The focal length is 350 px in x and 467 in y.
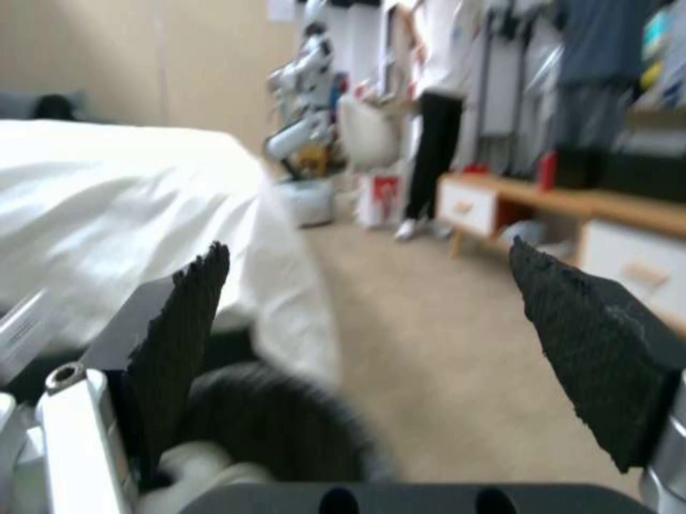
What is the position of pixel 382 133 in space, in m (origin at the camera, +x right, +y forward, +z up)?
(0.278, 2.520, 0.679)

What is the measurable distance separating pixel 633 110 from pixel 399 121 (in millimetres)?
1597

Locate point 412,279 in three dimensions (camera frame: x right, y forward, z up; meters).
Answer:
(0.361, 1.845, -0.081)

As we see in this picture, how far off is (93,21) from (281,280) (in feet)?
12.509

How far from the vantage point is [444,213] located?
2.129 metres

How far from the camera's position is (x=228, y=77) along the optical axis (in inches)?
140.78

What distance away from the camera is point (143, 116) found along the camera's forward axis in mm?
3414

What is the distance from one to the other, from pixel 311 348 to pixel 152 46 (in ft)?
12.111

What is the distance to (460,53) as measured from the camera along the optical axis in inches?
94.76

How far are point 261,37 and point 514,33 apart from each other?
8.886 ft

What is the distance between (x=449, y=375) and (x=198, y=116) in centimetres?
333.5

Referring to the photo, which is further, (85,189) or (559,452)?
(559,452)

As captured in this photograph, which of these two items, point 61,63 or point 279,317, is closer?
point 279,317

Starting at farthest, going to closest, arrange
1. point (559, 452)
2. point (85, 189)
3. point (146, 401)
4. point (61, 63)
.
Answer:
point (61, 63) > point (559, 452) > point (85, 189) > point (146, 401)

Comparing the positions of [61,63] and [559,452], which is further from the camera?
[61,63]

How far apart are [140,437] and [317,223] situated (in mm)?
2718

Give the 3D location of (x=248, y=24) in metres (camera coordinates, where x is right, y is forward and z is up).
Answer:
(-0.984, 3.561, 1.808)

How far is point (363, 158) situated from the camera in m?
2.533

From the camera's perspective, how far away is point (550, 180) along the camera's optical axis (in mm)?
1715

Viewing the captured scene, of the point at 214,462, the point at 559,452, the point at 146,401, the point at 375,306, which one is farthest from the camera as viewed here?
the point at 375,306

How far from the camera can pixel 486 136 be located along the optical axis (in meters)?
3.751

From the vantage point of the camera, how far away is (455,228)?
2075 mm

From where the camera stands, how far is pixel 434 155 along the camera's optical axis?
7.667 feet
